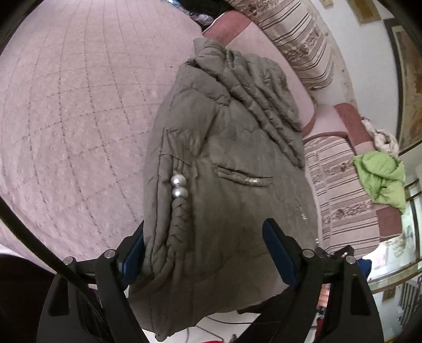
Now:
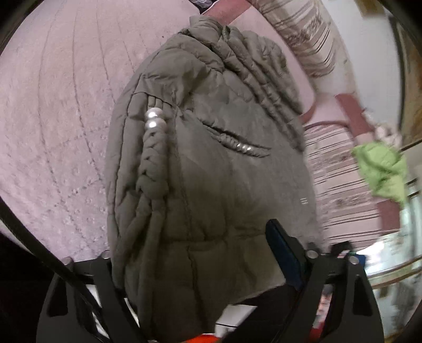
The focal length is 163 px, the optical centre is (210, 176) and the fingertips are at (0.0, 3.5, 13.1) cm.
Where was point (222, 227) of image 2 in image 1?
[230, 254]
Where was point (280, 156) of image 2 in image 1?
[282, 179]
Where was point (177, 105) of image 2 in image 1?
[194, 157]
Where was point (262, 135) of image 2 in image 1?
[266, 164]
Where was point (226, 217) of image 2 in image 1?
[235, 246]
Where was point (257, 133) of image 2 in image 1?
[261, 164]
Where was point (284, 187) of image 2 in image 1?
[286, 208]
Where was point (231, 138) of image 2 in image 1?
[241, 175]
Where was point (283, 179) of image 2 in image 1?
[285, 201]
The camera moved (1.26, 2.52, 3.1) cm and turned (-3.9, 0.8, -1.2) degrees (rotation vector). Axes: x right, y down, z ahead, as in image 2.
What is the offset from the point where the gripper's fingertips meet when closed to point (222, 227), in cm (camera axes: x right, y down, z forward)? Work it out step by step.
Match in image 1: (230, 254)
Lens distortion: too large to triangulate
Estimated depth: about 12.1 cm
Right of the camera = (x - centre x) * depth / focal length = (222 - 210) * 12.1 / 163 = 0.9 cm
Down from the camera = (y - centre y) * depth / focal length = (227 - 176) * 12.1 / 163 = 3.8 cm
Offset = (right, down, depth) - fingertips = (0.9, 3.8, 12.1) - (0.0, 3.5, 13.1) = (0.9, 0.3, -1.0) cm
Is that point where the fingertips would close? yes
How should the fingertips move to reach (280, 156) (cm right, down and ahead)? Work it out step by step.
Match in image 1: (282, 179)
Lens distortion: too large to triangulate
Estimated depth: about 28.6 cm
Right of the camera: about 13.2 cm
Down from the camera: about -3.8 cm
Offset = (right, down, depth) - fingertips = (13.2, -3.8, 28.6) - (0.0, 3.5, 13.1) = (13.2, -7.3, 15.5) cm
Is that point where the fingertips would close? no
